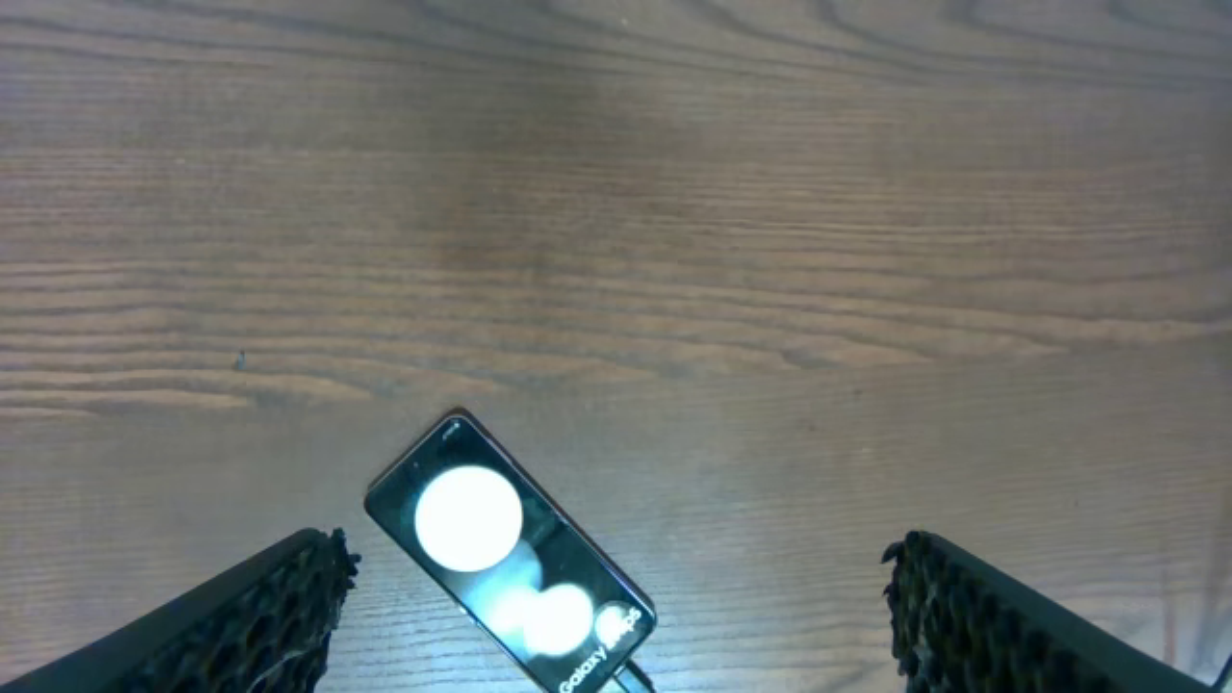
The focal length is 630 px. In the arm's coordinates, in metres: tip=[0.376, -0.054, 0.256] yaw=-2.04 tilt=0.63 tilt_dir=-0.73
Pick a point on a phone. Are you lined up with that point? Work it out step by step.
Phone: at (455, 501)
Where the gripper would land, going straight down: (531, 477)
Gap right in the image ≈ -0.041 m
Gap up in the image ≈ -0.013 m
Image right, in the arm's axes = (cos(yaw), sin(yaw)) = (cos(-2.04), sin(-2.04)) = (-0.452, -0.892)
Image up, in the arm's axes = (-sin(yaw), cos(yaw)) = (0.892, -0.452)
Move = gap right · image right + gap up · image up = -0.041 · (-0.452, -0.892) + (-0.013) · (0.892, -0.452) = (0.007, 0.042) m
Goal = tip + move = (0.376, -0.054) + (0.007, 0.042) = (0.383, -0.012) m
Distance to move = √(0.007² + 0.042²) = 0.043 m
Lined up (within 0.02 m)? 0.043 ≥ 0.02, so no
